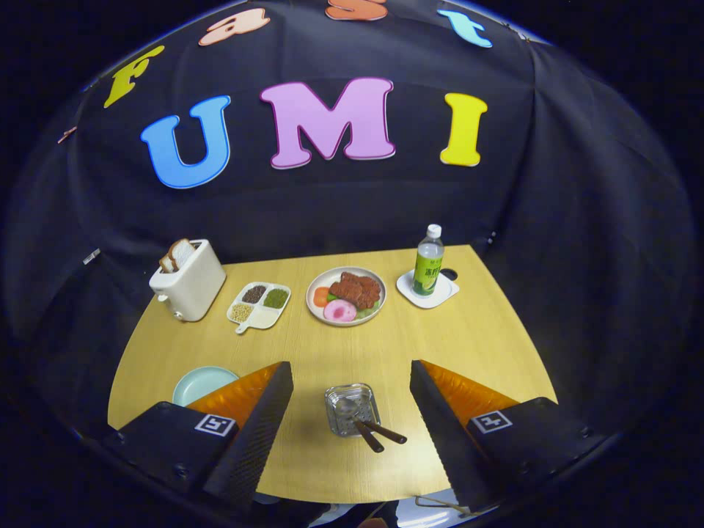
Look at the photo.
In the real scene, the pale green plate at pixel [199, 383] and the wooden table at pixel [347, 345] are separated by 0.360 m, point to point.
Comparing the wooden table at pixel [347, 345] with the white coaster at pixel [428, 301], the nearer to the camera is the wooden table.
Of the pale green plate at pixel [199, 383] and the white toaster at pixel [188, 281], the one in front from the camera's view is the pale green plate.
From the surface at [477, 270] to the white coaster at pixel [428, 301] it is 0.230 m.
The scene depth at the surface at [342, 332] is 0.523 m.
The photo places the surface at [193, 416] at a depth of 0.058 m.
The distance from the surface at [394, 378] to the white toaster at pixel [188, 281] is 0.569 m.
